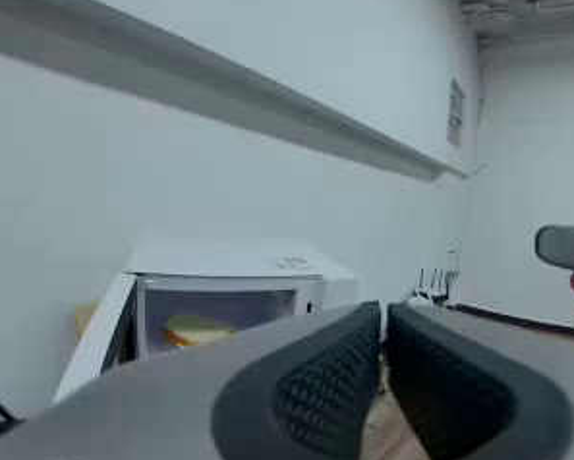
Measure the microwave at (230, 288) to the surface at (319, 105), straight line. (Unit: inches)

Just about 33.6 inches.

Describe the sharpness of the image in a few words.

Soft and somewhat blurry

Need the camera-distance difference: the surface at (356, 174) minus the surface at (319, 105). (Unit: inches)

17.9 inches more distance.

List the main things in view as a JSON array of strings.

["microwave", "bread-like item", "gripper fingers", "white wall", "wall ledge", "wall vent", "device with dark antennas"]

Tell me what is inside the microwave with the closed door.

The microwave door is actually open, and a pale, bread-like item with a brownish-orange edge is inside.

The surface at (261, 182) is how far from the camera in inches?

About 46.7 inches from the camera.

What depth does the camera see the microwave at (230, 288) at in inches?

Maybe 22.8 inches.

